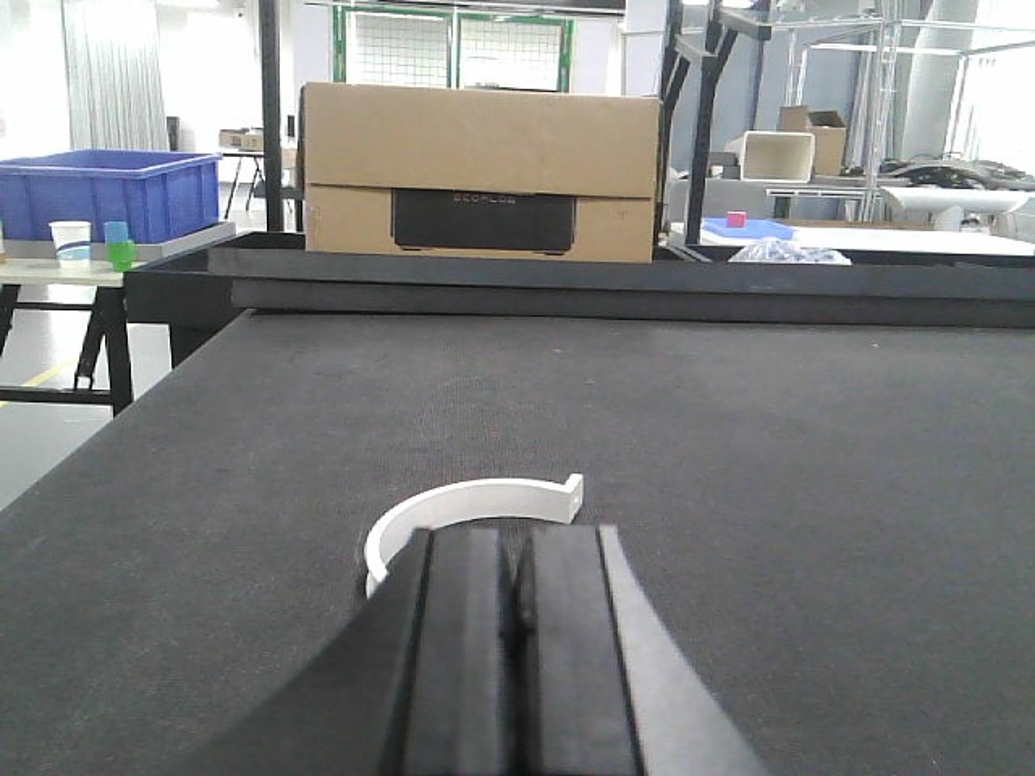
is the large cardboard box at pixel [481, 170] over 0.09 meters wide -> Yes.
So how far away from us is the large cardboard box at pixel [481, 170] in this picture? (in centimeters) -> Around 105.6 centimeters.
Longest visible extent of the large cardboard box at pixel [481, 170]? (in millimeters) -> Around 474 millimeters.
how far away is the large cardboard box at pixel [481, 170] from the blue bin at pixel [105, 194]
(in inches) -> Around 33.1 inches.
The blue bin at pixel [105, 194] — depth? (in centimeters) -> Around 150.6 centimeters.
